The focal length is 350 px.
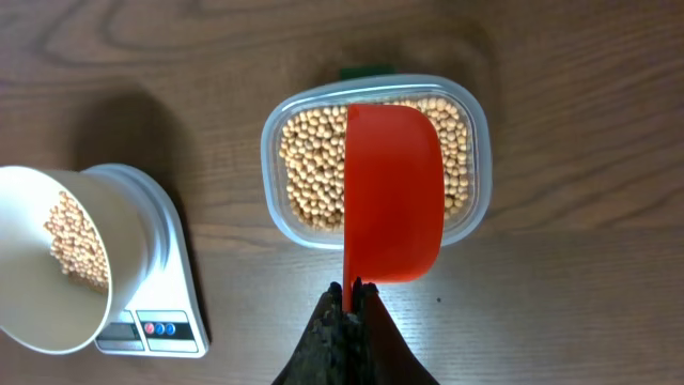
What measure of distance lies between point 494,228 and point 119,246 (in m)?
0.317

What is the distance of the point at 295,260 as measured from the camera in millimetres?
347

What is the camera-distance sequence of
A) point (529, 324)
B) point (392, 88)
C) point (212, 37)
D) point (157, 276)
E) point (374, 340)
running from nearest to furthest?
point (374, 340) < point (392, 88) < point (529, 324) < point (212, 37) < point (157, 276)

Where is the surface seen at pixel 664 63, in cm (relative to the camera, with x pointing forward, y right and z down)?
(24.9, 23.6, -9.2)

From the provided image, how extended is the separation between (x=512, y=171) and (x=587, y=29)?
117 millimetres

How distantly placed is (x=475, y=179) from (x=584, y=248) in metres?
0.132

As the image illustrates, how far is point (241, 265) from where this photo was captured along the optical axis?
0.363m

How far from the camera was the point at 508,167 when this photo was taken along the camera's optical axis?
0.938ft

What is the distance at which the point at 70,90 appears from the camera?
37.9cm

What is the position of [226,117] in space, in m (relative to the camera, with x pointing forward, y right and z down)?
(0.339, -0.110, -0.072)

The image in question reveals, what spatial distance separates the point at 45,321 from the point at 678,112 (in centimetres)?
56.5

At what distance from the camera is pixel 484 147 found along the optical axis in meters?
0.226

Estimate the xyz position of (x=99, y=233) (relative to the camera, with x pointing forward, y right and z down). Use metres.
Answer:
(0.269, -0.187, 0.034)

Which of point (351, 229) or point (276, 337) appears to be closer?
point (351, 229)

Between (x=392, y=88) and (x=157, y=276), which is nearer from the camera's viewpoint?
(x=392, y=88)

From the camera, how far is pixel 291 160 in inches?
10.60

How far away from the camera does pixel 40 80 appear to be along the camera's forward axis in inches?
15.24

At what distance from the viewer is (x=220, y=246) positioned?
366 millimetres

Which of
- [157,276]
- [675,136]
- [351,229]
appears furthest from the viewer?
[157,276]

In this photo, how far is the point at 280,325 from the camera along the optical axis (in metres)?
0.364

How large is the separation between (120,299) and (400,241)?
0.975 ft

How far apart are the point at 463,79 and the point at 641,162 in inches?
5.84

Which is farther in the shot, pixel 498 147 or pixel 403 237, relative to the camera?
pixel 498 147
